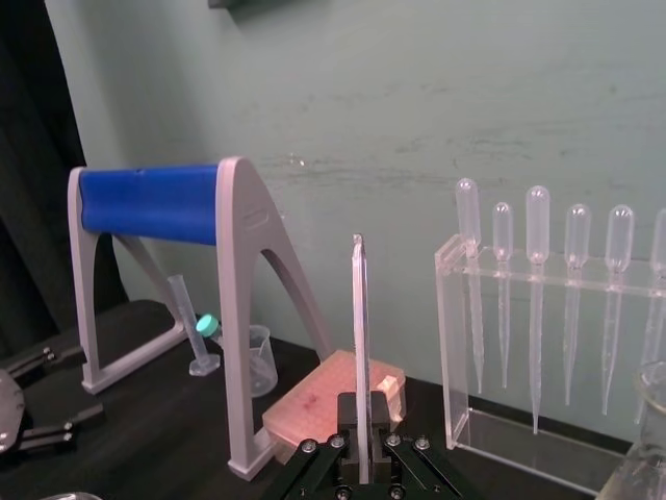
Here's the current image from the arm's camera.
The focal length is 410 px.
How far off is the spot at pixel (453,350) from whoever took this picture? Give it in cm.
34.2
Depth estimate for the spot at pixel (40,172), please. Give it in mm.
780
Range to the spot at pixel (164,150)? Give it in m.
1.040
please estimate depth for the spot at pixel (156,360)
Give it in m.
0.581
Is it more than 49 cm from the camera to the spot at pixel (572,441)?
No.
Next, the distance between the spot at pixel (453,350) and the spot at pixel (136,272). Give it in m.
1.182
